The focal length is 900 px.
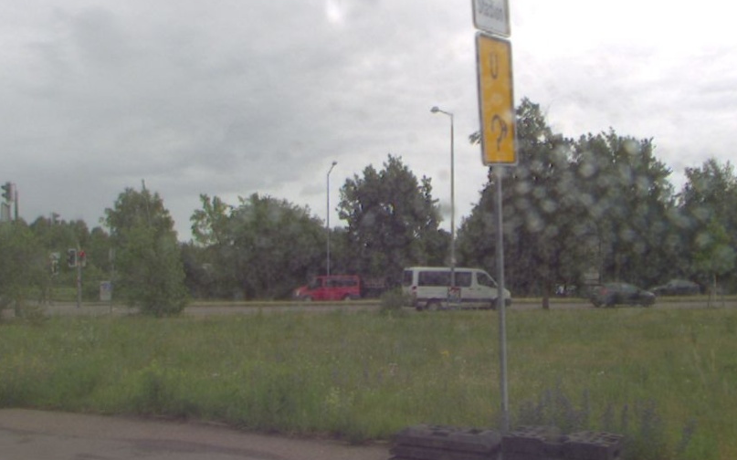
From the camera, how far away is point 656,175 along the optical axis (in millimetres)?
73330

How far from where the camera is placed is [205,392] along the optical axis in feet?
33.5

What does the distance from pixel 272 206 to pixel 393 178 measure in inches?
428

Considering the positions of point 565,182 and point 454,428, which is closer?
point 454,428

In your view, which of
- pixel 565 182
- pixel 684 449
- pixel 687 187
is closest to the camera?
pixel 684 449

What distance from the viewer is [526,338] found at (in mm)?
23602

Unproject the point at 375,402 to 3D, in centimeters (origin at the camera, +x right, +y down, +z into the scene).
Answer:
(8, 171, 917)

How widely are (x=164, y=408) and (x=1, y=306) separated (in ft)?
65.2

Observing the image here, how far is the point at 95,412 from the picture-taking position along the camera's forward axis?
9710 mm

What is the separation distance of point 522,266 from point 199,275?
2806cm

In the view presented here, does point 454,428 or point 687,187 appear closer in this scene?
point 454,428

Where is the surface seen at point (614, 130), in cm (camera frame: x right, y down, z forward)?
(2022, -780, 7439)

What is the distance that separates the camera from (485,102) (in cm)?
636

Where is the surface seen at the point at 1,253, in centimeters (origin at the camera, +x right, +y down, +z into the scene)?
(-1108, 70, 2708)

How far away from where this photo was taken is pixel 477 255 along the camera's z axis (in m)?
73.7

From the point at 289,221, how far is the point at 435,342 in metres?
46.9

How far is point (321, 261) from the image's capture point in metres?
74.4

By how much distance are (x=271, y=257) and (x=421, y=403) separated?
59157mm

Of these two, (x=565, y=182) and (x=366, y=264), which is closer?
(x=565, y=182)

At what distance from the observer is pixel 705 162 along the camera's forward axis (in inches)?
3111

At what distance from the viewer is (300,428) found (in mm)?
8309

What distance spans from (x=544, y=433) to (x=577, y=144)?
41050mm

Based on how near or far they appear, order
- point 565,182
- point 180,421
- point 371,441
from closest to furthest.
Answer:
1. point 371,441
2. point 180,421
3. point 565,182
